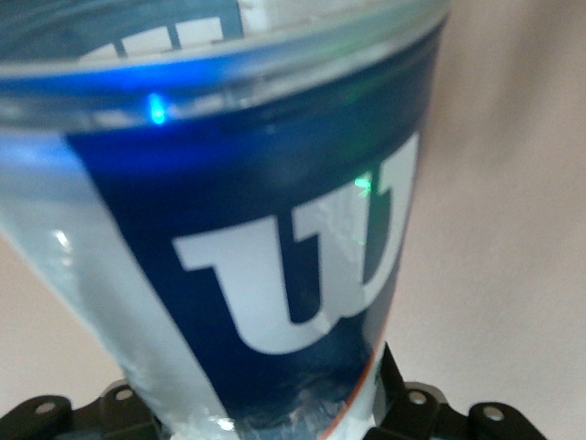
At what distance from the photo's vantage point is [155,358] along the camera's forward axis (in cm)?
10.9

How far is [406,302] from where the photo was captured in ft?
0.732

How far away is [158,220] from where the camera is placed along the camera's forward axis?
0.108m

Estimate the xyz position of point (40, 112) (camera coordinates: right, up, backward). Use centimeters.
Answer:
(-8.2, 3.5, -12.8)

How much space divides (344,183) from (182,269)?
72mm

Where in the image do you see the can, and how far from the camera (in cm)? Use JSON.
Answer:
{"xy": [254, 228], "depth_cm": 11.5}

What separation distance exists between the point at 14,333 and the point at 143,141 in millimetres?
264

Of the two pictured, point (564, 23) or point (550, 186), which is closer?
point (564, 23)

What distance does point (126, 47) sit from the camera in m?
0.155

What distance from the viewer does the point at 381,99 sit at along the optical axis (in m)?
0.154

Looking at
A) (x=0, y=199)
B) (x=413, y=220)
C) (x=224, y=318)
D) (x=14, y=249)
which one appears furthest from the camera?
(x=14, y=249)

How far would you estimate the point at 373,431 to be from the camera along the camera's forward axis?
0.088 meters

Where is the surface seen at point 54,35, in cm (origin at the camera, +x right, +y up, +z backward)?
(-9.4, 7.3, -15.4)

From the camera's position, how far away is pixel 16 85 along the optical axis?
12.9 cm

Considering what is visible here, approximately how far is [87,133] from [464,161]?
144mm

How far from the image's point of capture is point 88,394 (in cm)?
33.7

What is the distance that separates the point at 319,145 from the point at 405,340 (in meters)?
0.160

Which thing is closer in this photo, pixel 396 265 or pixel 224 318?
pixel 224 318
